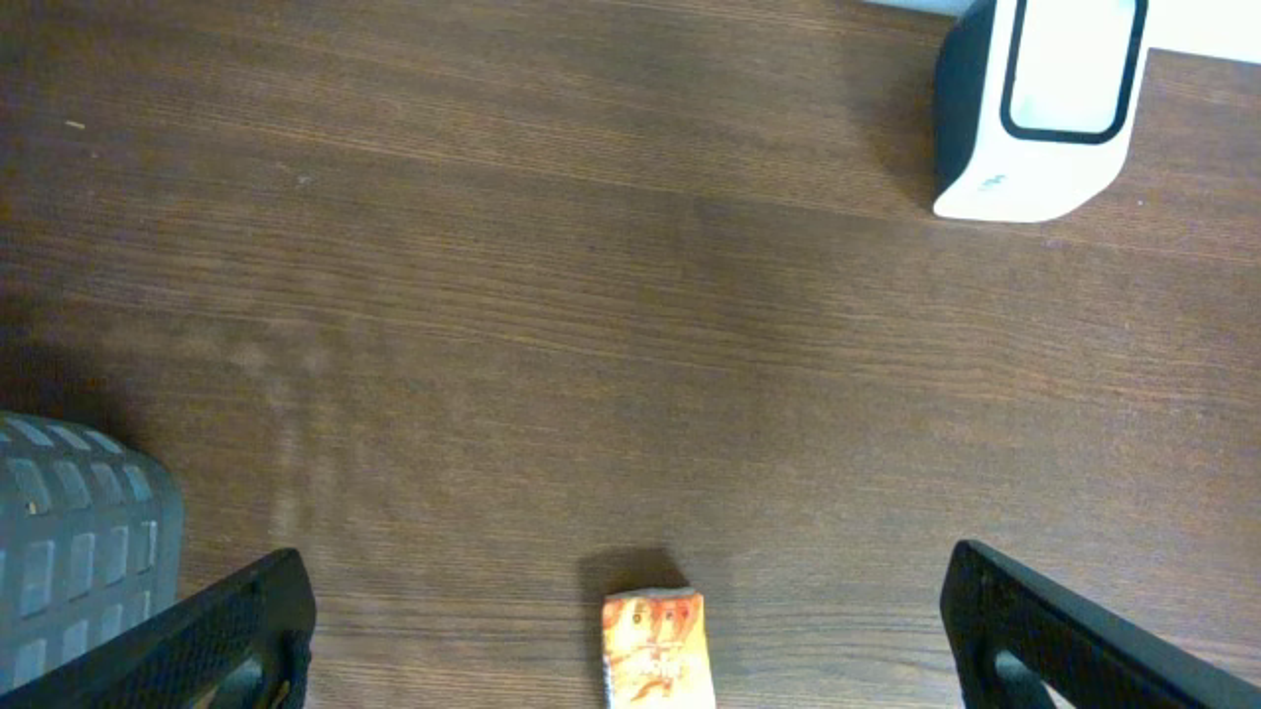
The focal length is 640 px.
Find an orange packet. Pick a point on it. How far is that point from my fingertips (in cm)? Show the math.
Where the fingertips would meet: pixel (626, 582), depth ≈ 9.5 cm
Orange packet: pixel (655, 617), depth ≈ 33.0 cm
Ahead = object depth − fingertip depth = 33.0 − 9.5 = 23.5 cm
Right of the fingertips ≈ 1.3 cm
Down from the fingertips ≈ 10.1 cm
Total distance = √(ahead² + right² + down²) = √(23.5² + 1.3² + 10.1²) = 25.6 cm
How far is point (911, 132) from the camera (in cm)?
41.3
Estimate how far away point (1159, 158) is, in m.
0.43
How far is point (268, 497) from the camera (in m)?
0.34
